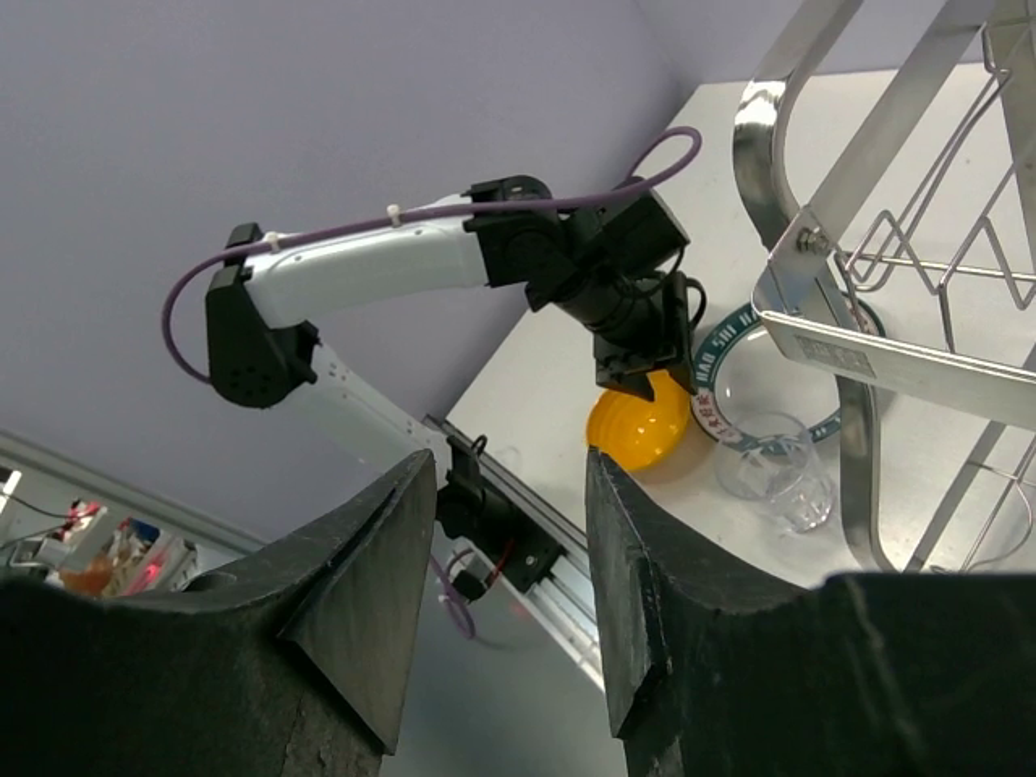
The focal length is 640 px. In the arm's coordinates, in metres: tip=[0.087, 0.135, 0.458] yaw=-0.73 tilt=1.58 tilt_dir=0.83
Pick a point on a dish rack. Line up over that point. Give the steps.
Dish rack: at (815, 282)
Where the gripper would land: (939, 762)
Gap right in the image ≈ 0.067 m (measured in the arm's xy plane; from this camera angle, the point appears left of the landing spot)
Gap up in the image ≈ 0.130 m
Image right, in the arm's axes = (cos(yaw), sin(yaw)) = (cos(-0.73), sin(-0.73)) = (0.745, -0.667)
Image up, in the arm's axes = (-sin(yaw), cos(yaw)) = (0.667, 0.745)
Move = gap right × image right + gap up × image up = 0.067 × (0.745, -0.667) + 0.130 × (0.667, 0.745) = (0.137, 0.052) m
Goal = tip + move = (0.087, 0.135) + (0.137, 0.052) = (0.224, 0.187) m
Distance to move = √(0.137² + 0.052²) = 0.147 m
Lined up before the move (within 0.02 m)? 0.147 ≥ 0.02, so no
